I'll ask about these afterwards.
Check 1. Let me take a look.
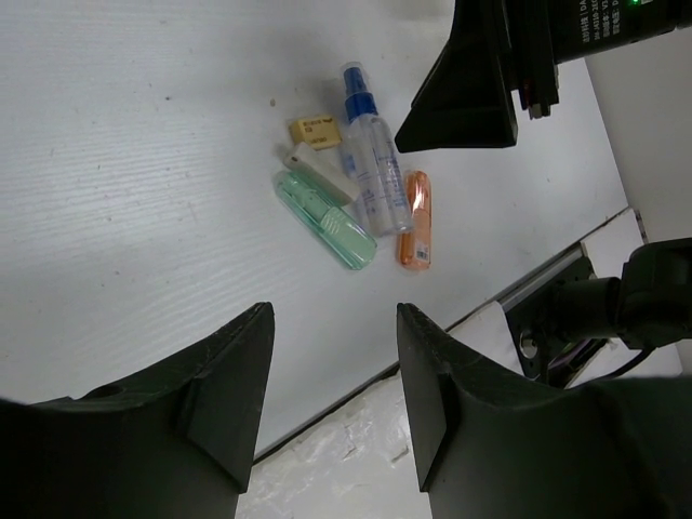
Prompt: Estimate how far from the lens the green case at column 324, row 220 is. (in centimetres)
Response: 28.9

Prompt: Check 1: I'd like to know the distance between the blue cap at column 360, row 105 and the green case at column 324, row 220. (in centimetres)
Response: 9.3

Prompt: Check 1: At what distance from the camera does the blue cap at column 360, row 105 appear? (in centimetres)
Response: 31.1

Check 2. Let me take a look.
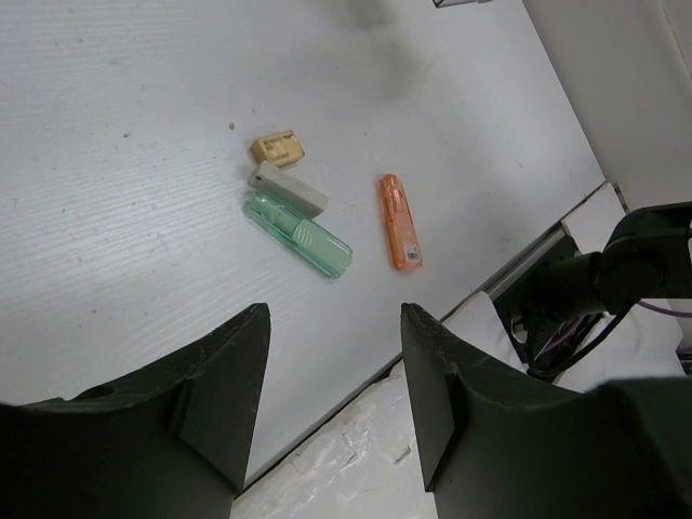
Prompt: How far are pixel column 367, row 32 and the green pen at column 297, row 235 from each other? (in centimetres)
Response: 24.1

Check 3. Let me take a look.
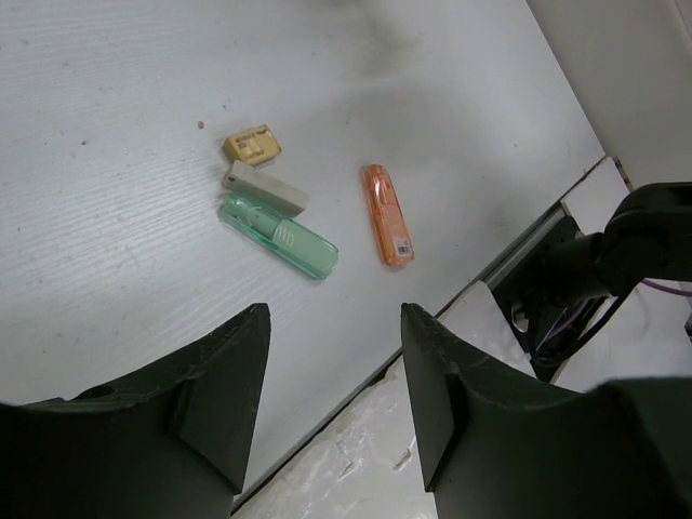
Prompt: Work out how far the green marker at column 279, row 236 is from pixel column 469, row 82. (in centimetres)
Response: 32.5

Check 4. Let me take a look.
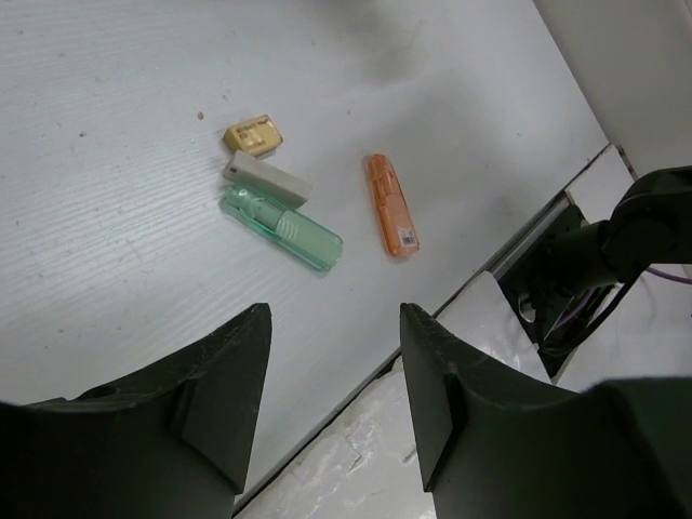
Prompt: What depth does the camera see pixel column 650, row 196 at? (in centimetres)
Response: 33.6

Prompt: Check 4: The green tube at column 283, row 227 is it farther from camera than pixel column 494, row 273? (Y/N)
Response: N

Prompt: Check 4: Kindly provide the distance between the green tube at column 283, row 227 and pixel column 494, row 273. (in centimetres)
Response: 22.2

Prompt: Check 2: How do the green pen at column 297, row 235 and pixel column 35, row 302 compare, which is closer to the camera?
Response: pixel column 35, row 302

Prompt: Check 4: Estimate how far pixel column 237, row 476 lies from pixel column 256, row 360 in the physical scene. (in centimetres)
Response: 3.3

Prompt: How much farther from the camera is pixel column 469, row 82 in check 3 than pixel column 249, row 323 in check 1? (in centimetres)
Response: 35.4

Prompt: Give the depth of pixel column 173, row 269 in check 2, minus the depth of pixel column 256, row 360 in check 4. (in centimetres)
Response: 12.2

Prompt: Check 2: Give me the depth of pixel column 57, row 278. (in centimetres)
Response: 21.7

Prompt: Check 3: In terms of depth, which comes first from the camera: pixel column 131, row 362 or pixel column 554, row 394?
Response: pixel column 554, row 394

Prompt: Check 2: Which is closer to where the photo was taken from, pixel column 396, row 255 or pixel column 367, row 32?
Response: pixel column 396, row 255

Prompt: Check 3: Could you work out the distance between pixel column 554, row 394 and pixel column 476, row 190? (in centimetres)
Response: 38.5

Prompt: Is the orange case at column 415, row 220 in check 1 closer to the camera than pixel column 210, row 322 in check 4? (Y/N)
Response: N

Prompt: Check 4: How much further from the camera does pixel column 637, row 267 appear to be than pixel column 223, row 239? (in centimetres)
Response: 9.7

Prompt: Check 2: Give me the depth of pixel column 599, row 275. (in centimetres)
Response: 39.4

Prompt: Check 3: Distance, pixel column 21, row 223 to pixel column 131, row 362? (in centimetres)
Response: 8.9

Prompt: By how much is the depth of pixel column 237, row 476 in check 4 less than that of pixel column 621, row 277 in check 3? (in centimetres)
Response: 25.9

